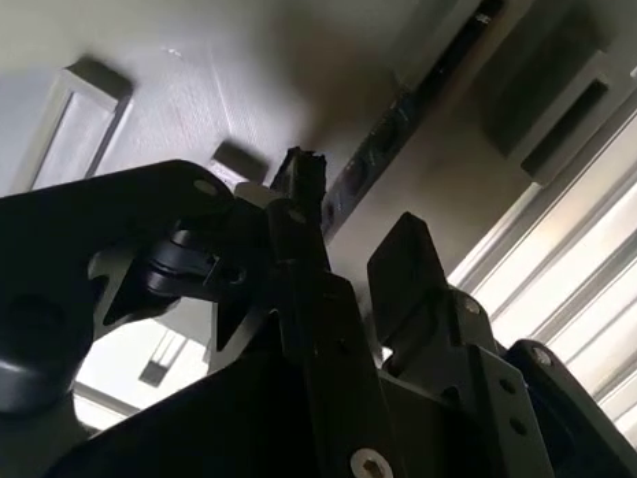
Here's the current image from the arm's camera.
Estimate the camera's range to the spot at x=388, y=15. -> It's roughly 0.149 m from the lens.
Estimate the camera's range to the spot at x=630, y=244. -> It's roughly 0.187 m from the lens.
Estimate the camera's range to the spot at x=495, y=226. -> It's roughly 0.186 m from the lens.
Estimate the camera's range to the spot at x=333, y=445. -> It's roughly 0.064 m from the lens.
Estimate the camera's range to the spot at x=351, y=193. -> It's roughly 0.161 m from the lens.
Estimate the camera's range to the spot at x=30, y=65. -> It's roughly 0.160 m from the lens.
